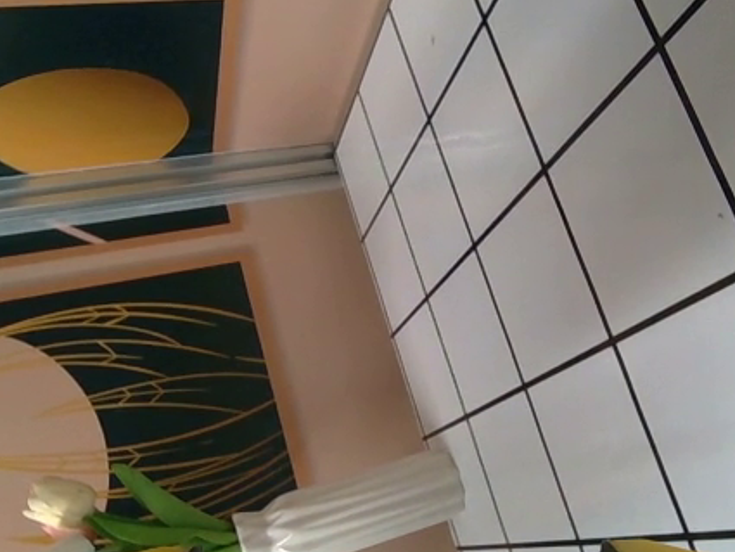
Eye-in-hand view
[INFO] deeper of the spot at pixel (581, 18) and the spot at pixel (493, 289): the spot at pixel (493, 289)
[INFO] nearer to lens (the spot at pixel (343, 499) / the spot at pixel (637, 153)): the spot at pixel (637, 153)
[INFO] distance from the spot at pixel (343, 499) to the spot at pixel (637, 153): 34cm
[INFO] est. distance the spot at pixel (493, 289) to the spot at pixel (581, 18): 18cm
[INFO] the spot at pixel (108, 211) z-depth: 70cm
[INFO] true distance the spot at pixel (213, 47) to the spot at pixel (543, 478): 43cm
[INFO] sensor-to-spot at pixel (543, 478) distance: 43cm
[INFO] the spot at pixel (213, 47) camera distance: 58cm
